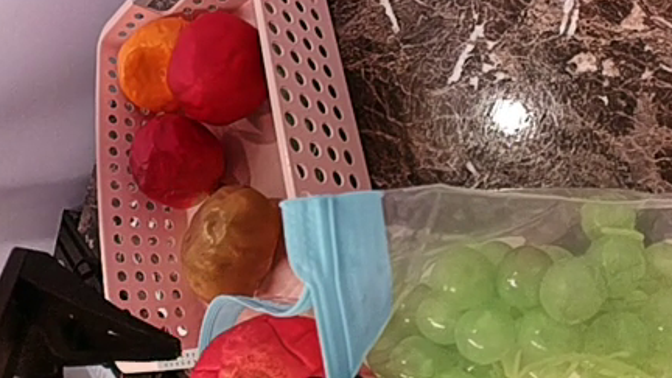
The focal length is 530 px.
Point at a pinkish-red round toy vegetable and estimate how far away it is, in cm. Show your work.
Position in the image: (217, 80)
Opposite edges: (206, 15), (224, 124)
Size in the image = √((224 - 206)² + (124 - 15)²) = 110 px
Actual size ≈ 7.8 cm
Depth = focal length · actual size / size in the image = 530 · 7.8 / 110 = 37.6 cm
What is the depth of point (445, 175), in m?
0.294
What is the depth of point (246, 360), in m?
0.146
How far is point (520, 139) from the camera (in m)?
0.269
